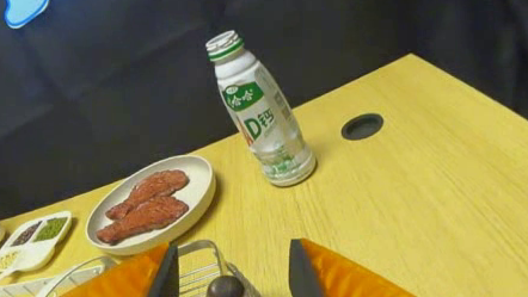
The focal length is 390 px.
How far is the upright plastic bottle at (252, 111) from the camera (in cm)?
39.7
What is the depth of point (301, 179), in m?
0.409
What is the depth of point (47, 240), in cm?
51.5
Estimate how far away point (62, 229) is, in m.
0.527
